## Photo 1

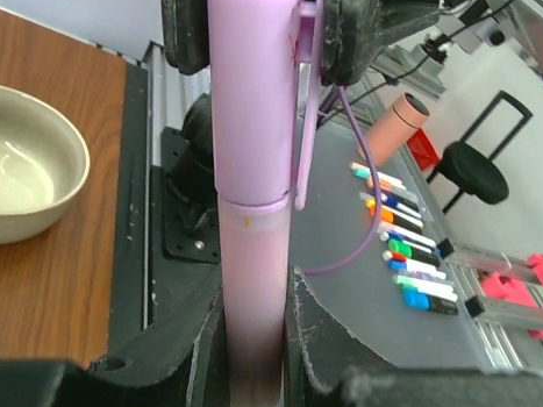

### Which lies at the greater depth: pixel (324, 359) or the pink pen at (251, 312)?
pink pen at (251, 312)

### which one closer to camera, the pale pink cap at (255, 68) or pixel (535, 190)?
pale pink cap at (255, 68)

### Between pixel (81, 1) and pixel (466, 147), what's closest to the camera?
pixel (81, 1)

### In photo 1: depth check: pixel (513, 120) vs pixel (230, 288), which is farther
pixel (513, 120)

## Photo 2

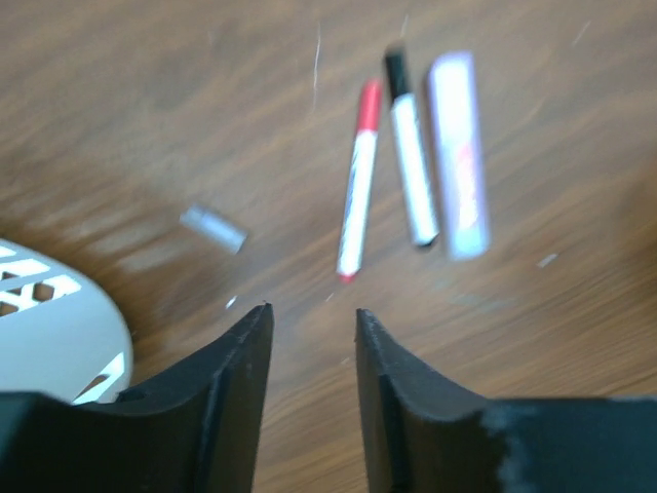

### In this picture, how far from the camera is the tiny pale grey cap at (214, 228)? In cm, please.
26.0

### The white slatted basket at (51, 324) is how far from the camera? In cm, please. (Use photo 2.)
20.2

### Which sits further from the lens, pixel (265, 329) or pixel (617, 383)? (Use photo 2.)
pixel (617, 383)

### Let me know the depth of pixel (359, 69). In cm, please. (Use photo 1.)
7.0

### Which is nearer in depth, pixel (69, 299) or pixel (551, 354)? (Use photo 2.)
pixel (69, 299)

